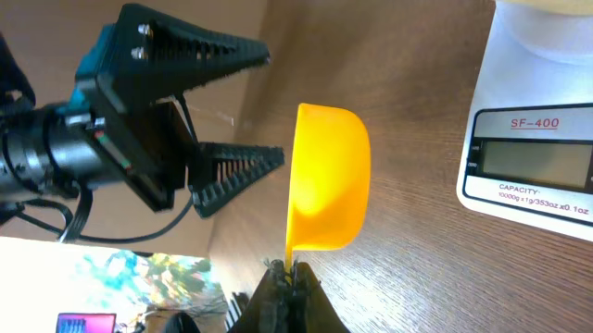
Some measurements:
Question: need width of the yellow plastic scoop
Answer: 2.9 centimetres

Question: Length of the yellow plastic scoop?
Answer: 5.4 centimetres

